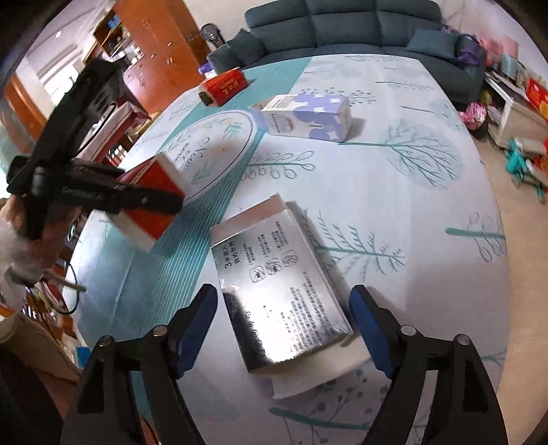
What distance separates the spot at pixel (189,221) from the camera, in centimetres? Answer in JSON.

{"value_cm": 19}

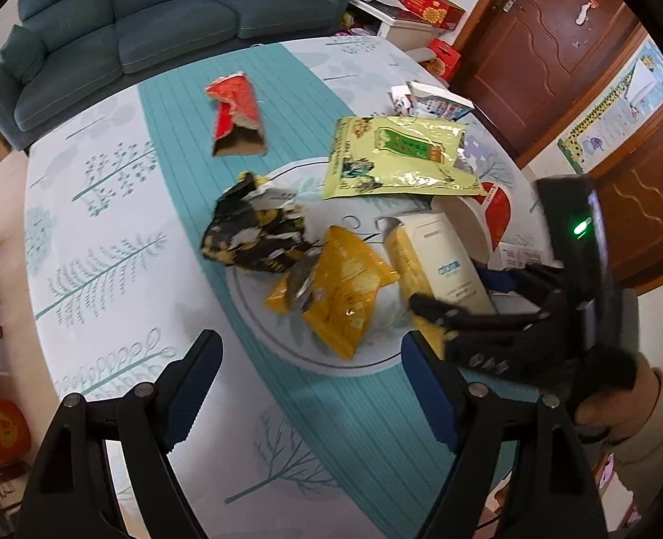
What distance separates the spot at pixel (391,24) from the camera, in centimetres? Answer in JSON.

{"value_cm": 110}

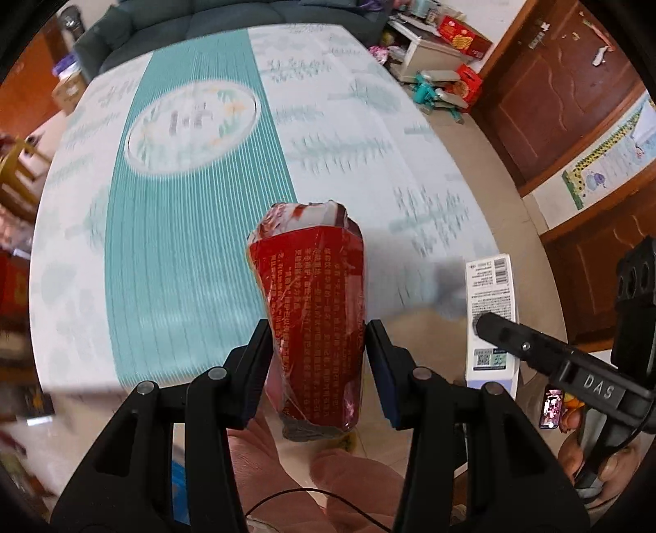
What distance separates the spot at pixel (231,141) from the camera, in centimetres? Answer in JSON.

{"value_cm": 27}

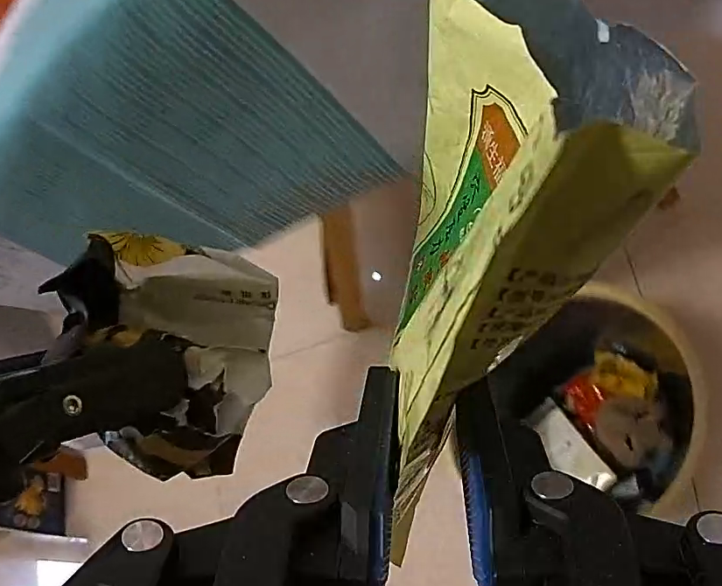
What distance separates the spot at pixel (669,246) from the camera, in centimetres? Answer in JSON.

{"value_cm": 63}

